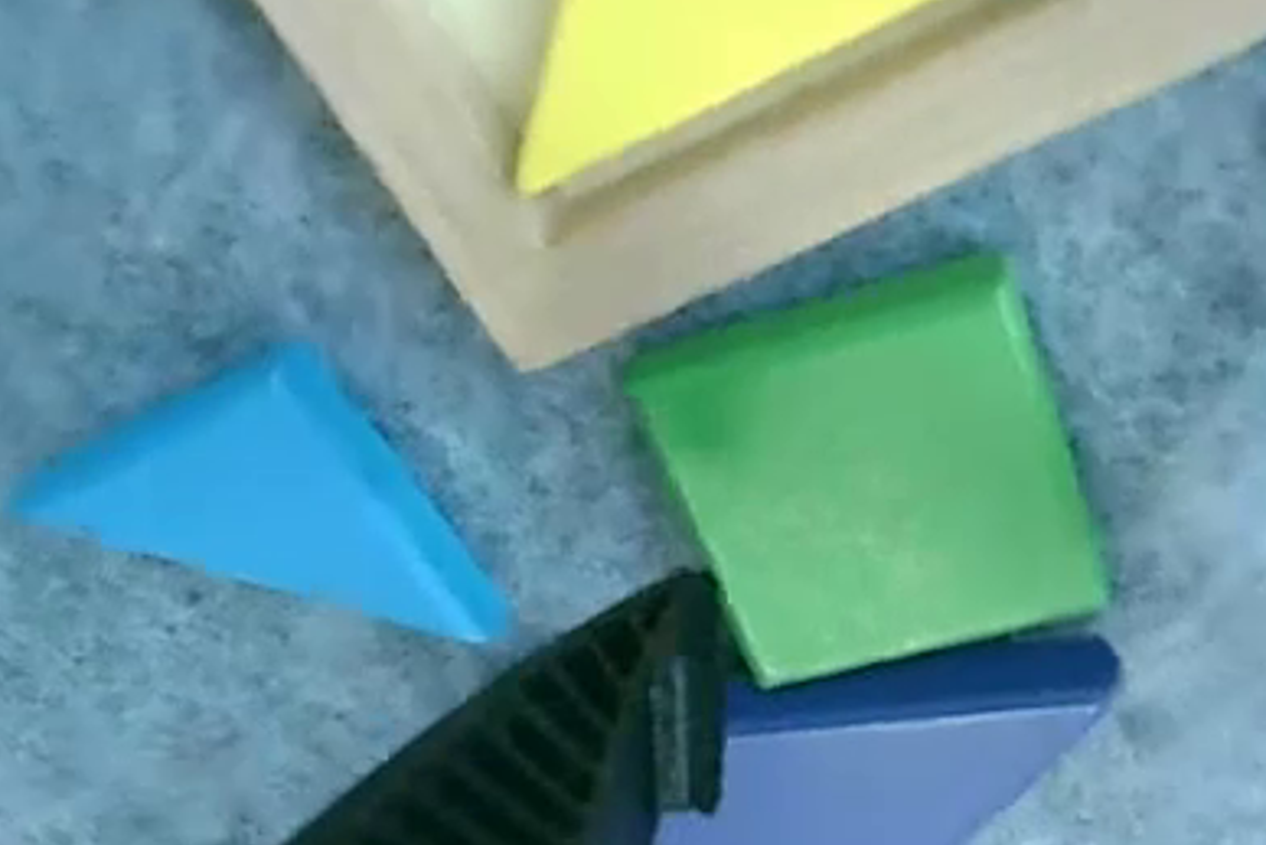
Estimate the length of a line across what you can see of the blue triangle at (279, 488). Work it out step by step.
True size ≈ 2.3 cm
Endpoints: (255, 581), (316, 354)
Size in pixels = √((316 - 255)² + (581 - 354)²) = 235 px
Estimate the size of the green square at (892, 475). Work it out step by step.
True size ≈ 3.4 cm
Endpoints: (701, 535), (1059, 424)
Size in pixels = √((1059 - 701)² + (535 - 424)²) = 375 px
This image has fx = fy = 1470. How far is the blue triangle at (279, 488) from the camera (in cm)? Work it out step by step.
Depth = focal length × true size / size in pixels = 1470 × 2.3 / 235 = 14.4 cm
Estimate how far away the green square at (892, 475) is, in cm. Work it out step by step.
Depth = focal length × true size / size in pixels = 1470 × 3.4 / 375 = 13.3 cm
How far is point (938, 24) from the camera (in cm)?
11.4
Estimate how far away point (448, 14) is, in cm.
11.9
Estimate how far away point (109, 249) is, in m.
0.134
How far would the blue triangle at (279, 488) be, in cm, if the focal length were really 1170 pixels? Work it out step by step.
Depth = focal length × true size / size in pixels = 1170 × 2.3 / 235 = 11.5 cm
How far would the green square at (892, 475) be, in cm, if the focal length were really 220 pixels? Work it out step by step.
Depth = focal length × true size / size in pixels = 220 × 3.4 / 375 = 2.0 cm
